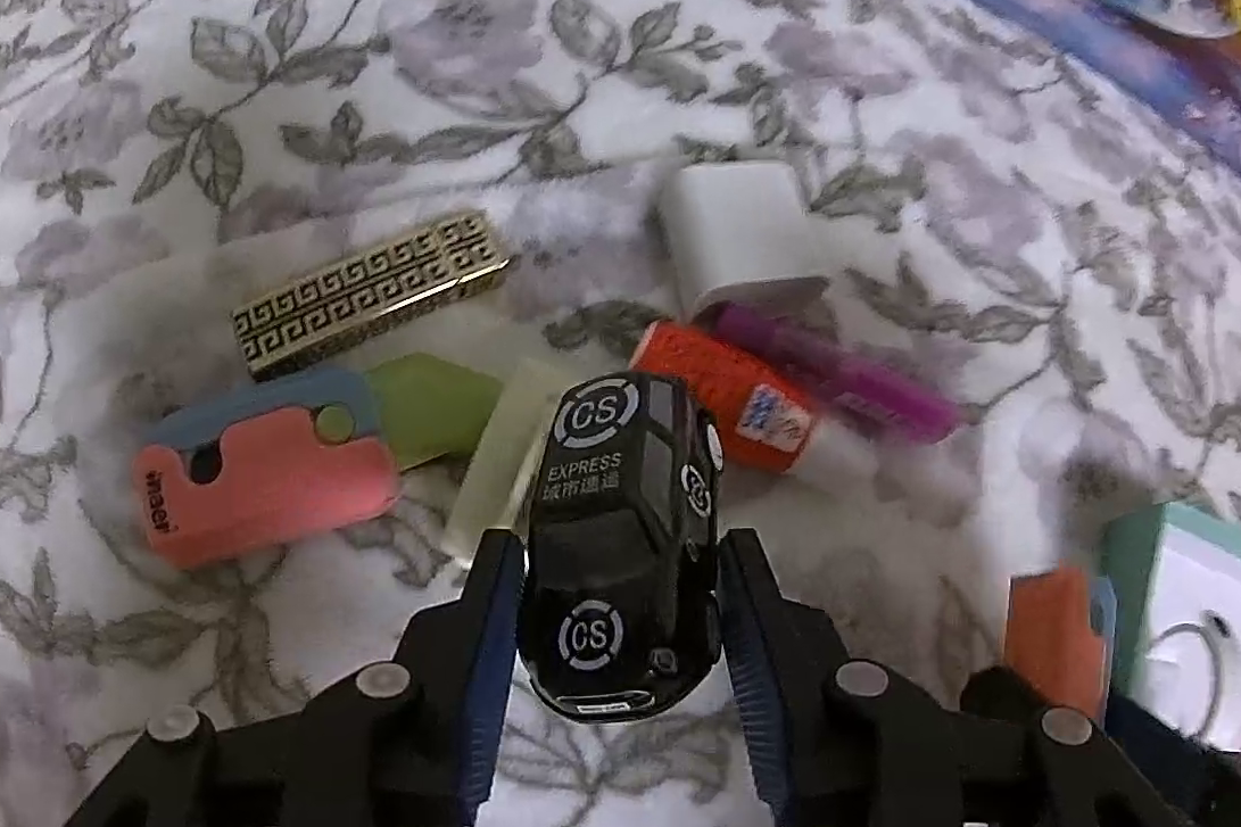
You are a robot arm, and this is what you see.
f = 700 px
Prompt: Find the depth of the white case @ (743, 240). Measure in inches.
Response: That's 7.7 inches.

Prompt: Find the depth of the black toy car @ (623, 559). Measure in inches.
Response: That's 4.0 inches.

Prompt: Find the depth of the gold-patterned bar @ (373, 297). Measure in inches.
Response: That's 7.3 inches.

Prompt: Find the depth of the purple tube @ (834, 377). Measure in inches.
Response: That's 7.7 inches.

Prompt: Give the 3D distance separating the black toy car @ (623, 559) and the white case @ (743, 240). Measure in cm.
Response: Somewhere around 12.0 centimetres.

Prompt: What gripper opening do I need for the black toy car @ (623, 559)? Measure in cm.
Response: Around 3.1 centimetres, I'd say.

